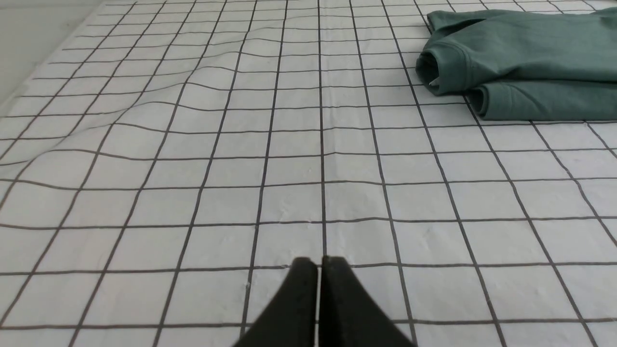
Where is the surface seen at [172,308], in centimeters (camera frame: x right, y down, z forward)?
(-8.4, 7.9, 26.5)

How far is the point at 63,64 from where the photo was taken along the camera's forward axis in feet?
1.734

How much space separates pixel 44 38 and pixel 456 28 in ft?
1.774

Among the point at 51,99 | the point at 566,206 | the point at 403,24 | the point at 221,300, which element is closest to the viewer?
the point at 221,300

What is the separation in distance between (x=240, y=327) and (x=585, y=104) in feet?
1.161

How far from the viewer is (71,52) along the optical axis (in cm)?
55.2

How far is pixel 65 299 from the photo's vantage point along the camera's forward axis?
0.272 meters

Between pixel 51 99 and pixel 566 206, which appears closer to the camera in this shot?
pixel 566 206

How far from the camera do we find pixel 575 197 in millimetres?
325

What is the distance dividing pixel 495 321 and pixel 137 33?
0.558 meters

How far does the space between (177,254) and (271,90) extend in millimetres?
227

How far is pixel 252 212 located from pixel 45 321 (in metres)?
0.145

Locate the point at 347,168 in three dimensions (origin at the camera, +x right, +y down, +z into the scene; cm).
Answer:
(3.0, -0.8, 36.0)

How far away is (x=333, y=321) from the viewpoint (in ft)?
0.289

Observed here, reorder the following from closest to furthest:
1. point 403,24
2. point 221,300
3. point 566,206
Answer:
point 221,300 → point 566,206 → point 403,24

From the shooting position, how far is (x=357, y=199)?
13.05 inches

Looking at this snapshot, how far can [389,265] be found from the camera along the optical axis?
0.283 meters

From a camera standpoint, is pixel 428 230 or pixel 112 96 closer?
pixel 428 230

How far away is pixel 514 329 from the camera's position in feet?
0.810

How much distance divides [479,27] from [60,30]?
0.560m

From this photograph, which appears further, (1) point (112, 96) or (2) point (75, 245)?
(1) point (112, 96)

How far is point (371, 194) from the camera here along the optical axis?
1.098ft

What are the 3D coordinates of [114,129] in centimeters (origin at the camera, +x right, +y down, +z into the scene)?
(-18.0, -4.5, 40.1)
